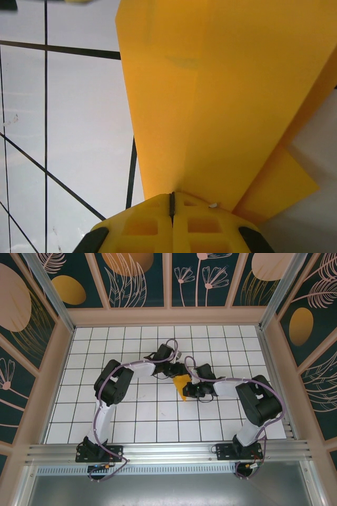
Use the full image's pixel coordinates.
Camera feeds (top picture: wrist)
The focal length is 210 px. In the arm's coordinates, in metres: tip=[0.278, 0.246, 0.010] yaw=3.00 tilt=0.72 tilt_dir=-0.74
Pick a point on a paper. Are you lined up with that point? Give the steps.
Paper: at (226, 105)
Going straight down, the gripper lands at: (173, 205)
Offset right in the picture ≈ 0.026 m
Offset up in the picture ≈ 0.043 m
Picture right, in the arm's axes = (cos(yaw), sin(yaw)) = (cos(3.00), sin(3.00)) = (-0.990, 0.141)
Picture up, in the arm's axes = (-sin(yaw), cos(yaw)) = (-0.141, -0.990)
Move = offset right × picture right + offset up × picture up = 0.026 × (-0.990, 0.141) + 0.043 × (-0.141, -0.990) = (-0.032, -0.039) m
Target = tip + move = (0.278, 0.246) + (-0.032, -0.039) = (0.246, 0.207) m
Distance to move = √((-0.032)² + (-0.039)²) = 0.050 m
Lined up (within 0.02 m)? 0.050 ≥ 0.02, so no
